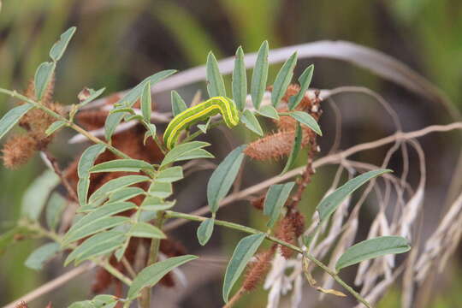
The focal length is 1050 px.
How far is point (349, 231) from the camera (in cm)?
44.6
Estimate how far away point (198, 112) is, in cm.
33.5
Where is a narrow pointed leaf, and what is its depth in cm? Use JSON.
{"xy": [372, 250], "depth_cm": 35.1}
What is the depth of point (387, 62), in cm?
52.0
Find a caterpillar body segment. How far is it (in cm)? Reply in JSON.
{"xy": [200, 116], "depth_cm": 33.7}
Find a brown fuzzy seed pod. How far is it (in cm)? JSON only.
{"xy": [275, 145], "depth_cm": 36.7}
